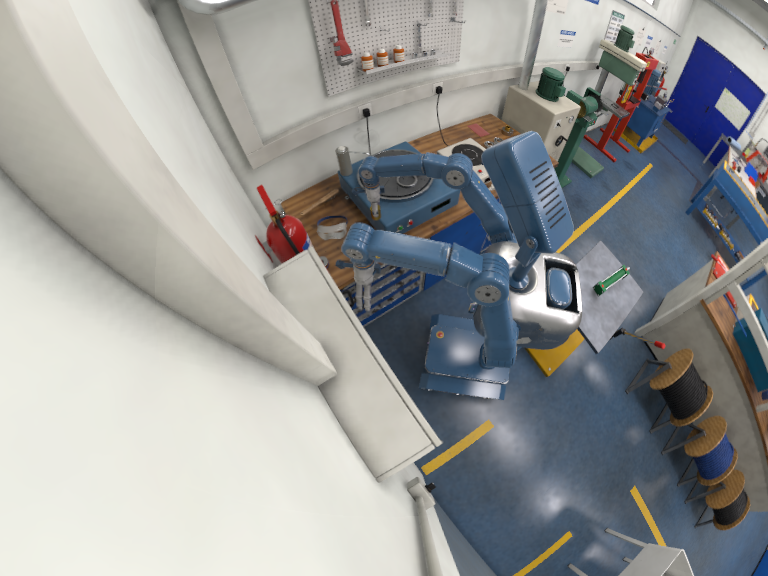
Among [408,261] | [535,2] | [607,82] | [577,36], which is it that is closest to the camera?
[408,261]

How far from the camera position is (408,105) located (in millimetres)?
1569

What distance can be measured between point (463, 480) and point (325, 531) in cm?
193.0

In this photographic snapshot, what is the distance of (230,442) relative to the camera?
0.521ft

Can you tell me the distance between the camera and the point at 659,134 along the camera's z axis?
11.282 ft

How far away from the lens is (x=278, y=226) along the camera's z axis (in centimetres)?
88.9

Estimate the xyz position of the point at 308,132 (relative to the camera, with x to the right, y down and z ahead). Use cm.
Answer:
(-39.1, -80.5, 132.8)

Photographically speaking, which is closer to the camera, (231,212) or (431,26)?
(231,212)

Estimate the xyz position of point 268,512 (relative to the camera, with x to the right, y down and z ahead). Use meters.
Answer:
(-0.075, 0.145, 0.139)

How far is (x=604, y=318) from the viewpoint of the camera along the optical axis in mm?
1369

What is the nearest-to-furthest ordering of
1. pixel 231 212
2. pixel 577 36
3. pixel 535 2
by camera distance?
pixel 231 212 → pixel 535 2 → pixel 577 36

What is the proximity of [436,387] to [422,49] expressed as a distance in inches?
80.24

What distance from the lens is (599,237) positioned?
7.906 feet

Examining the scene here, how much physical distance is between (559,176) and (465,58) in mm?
1846

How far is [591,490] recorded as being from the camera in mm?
1451

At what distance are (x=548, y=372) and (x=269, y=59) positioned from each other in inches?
100.53

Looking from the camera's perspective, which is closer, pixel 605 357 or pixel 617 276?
pixel 617 276

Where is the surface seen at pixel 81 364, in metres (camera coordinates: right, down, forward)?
(-0.128, 0.032, 0.072)

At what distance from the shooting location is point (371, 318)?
2.072 meters

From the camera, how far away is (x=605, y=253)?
155.4 cm

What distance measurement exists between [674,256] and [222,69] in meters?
4.436

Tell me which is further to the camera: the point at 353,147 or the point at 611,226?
the point at 611,226

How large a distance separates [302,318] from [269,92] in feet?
3.702
